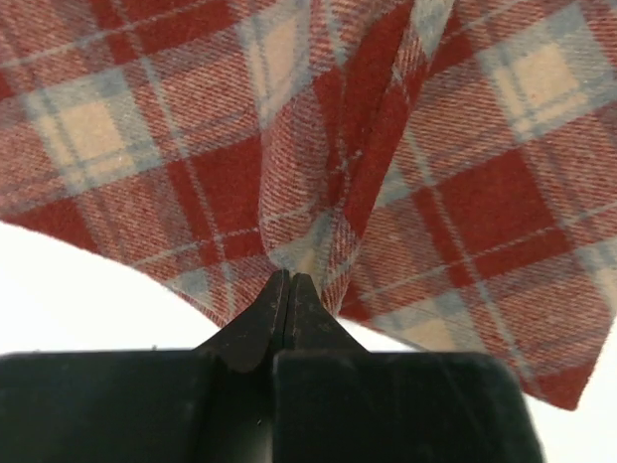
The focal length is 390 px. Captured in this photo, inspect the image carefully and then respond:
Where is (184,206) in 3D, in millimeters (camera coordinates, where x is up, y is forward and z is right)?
(12, 178, -57)

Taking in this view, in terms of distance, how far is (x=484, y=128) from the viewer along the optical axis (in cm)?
15.7

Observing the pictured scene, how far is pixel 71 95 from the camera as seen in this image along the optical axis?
172 mm

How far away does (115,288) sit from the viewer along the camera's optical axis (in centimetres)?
20.1

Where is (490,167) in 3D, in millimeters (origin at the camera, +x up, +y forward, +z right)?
(26, 159, 74)

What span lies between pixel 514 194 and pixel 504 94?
4.0 cm

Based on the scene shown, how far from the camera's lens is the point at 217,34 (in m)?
0.164

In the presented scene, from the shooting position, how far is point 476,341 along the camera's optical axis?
6.60 inches

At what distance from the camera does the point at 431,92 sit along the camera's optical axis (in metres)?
0.158

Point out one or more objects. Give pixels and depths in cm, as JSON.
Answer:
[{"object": "cloth", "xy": [315, 222], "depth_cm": 16.1}]

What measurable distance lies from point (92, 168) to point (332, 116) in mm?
113

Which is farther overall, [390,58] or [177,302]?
[177,302]

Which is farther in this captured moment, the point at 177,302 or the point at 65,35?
the point at 177,302

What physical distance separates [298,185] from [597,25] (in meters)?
0.129

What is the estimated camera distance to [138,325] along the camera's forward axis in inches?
8.07

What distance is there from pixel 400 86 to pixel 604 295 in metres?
0.120

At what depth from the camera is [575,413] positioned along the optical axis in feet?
0.645

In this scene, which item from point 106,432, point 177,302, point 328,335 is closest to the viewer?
point 106,432
